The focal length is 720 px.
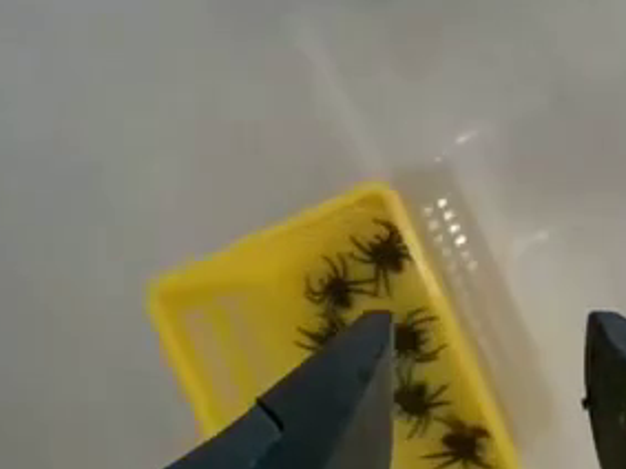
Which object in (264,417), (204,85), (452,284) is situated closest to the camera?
(264,417)

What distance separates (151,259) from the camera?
364 mm

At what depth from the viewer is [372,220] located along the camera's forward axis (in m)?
0.316

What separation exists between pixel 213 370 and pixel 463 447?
0.376ft

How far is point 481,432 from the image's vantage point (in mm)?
313

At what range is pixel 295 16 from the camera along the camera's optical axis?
0.321 m

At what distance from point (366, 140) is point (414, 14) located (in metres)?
0.058

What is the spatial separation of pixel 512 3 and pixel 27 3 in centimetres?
23.0

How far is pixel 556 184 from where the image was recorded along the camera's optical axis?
291 millimetres

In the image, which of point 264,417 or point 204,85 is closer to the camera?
point 264,417

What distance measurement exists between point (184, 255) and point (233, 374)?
6.8cm

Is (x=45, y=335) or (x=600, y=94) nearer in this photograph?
(x=600, y=94)

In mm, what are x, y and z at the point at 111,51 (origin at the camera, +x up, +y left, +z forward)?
(85, 92, 356)

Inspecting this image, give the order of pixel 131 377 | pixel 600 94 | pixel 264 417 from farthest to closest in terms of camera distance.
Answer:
pixel 131 377
pixel 600 94
pixel 264 417

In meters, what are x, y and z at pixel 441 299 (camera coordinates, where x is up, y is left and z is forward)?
(-0.024, -0.047, 0.259)

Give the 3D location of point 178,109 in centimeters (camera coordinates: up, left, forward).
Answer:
(5.8, 6.0, 34.7)

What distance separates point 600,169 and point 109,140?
0.749 ft

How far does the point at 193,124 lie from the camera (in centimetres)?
34.6

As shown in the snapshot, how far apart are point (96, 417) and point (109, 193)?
0.115 m

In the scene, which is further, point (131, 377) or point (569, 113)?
point (131, 377)

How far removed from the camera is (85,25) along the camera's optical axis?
1.175 feet

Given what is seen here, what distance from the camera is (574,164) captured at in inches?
11.30

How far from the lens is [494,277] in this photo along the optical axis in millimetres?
306
